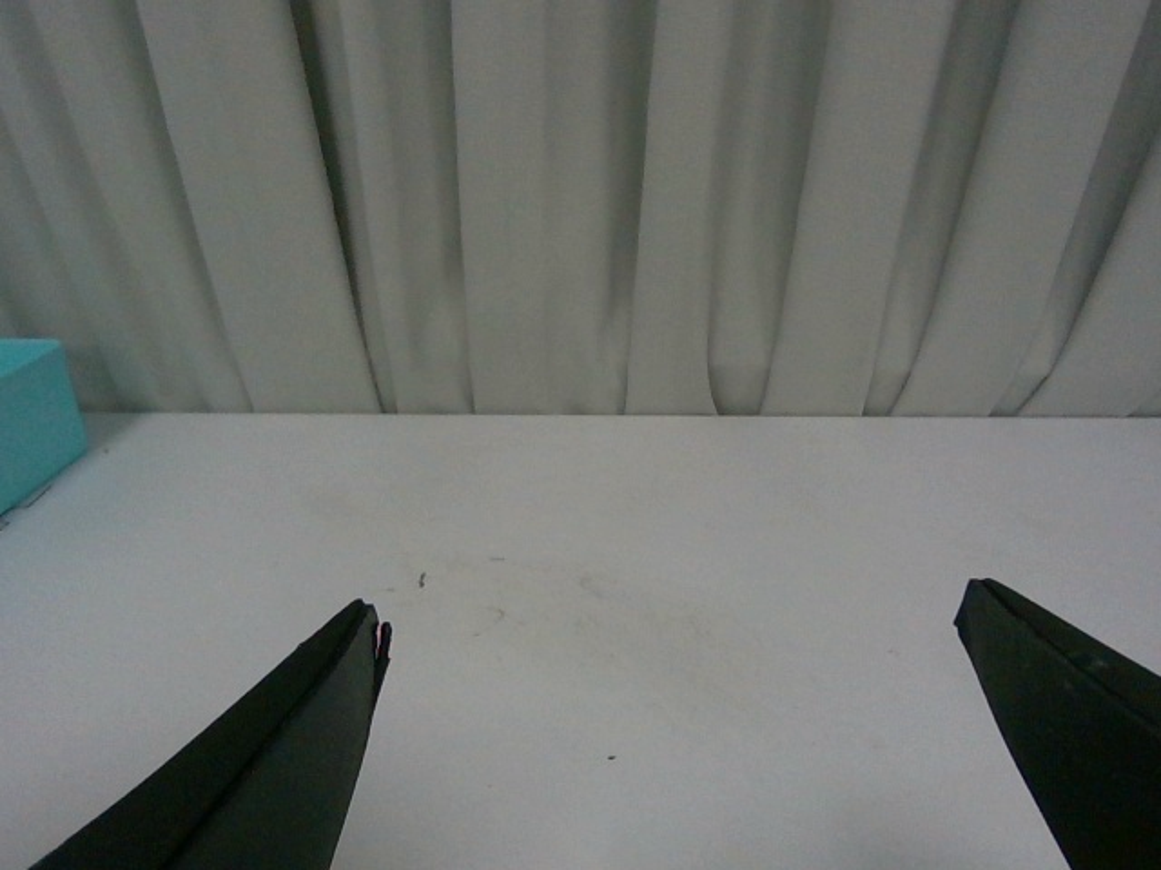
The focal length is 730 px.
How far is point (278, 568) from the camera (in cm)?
50.7
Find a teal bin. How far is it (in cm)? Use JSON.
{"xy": [42, 430], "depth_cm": 57.9}
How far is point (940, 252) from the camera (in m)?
0.57
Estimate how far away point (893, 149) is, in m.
0.51
